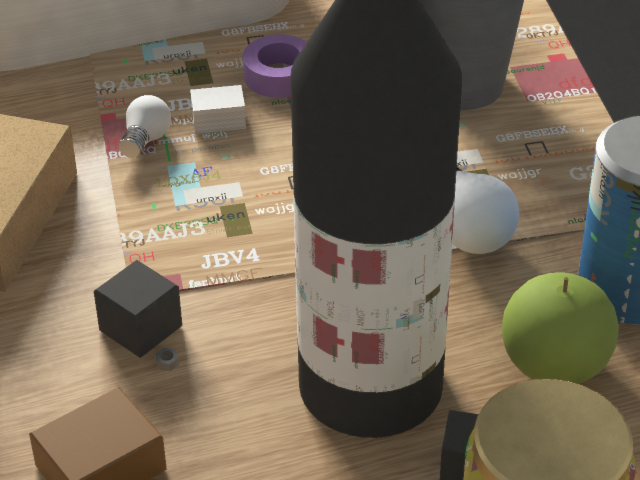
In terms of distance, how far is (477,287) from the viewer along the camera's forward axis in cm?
103.6

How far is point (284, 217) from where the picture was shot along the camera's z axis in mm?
1086

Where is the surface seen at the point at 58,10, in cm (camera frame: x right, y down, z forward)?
(-19.5, -17.2, 119.4)

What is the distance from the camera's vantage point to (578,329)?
92.9 centimetres

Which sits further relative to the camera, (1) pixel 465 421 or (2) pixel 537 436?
(1) pixel 465 421

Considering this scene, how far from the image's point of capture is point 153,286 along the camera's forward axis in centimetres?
98.6

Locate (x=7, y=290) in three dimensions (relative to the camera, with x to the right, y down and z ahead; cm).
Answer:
(-20.3, 3.3, 103.8)

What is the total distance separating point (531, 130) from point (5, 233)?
38.5 cm

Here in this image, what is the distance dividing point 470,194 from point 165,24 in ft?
1.081

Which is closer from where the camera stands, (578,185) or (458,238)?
(458,238)

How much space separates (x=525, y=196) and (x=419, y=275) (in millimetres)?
257

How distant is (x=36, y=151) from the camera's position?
107.4cm

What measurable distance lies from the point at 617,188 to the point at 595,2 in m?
1.981

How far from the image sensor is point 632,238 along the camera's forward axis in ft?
3.139

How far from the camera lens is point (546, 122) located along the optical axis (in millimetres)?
1159

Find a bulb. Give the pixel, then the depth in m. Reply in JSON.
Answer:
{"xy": [483, 213], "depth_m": 1.021}

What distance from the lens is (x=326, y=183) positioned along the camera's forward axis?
0.821 metres

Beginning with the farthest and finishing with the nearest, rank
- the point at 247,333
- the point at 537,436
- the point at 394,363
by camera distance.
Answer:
1. the point at 247,333
2. the point at 394,363
3. the point at 537,436
